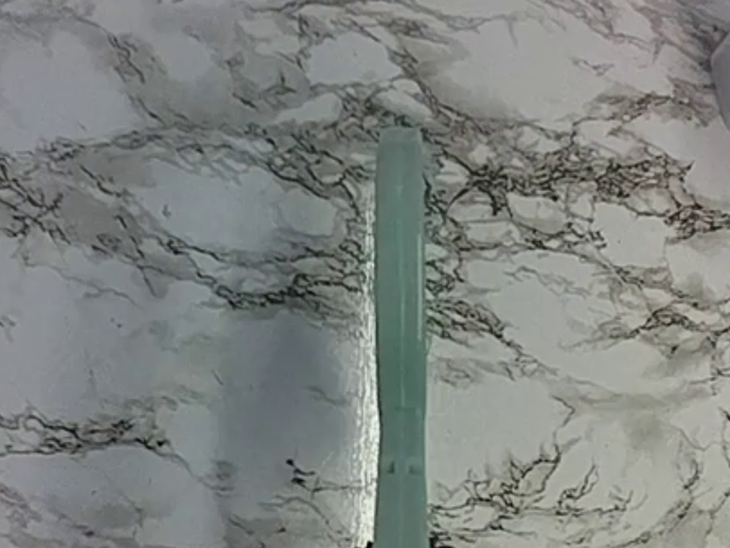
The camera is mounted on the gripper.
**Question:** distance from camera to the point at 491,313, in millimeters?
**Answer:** 330

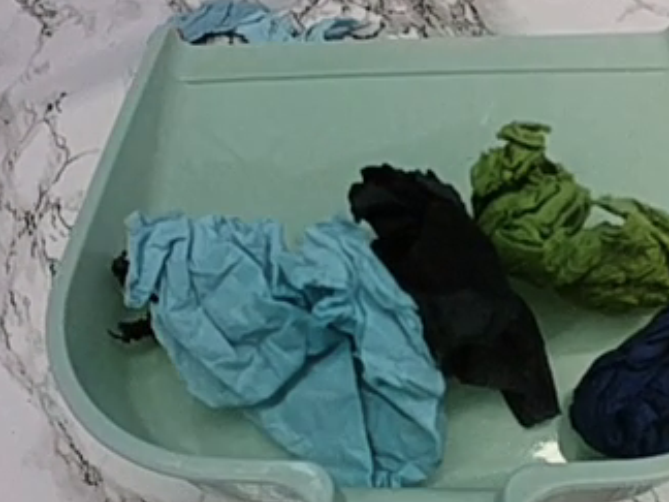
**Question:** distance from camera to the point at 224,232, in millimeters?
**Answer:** 122

